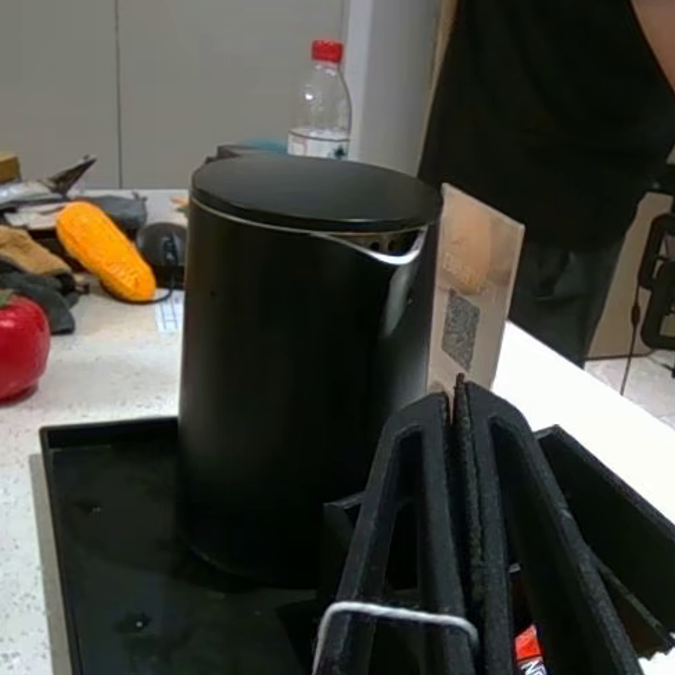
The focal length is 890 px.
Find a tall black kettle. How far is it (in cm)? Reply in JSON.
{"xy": [305, 237], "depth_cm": 36.6}
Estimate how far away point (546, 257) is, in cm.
103.8
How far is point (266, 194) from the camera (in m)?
0.393
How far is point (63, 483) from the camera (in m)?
0.511
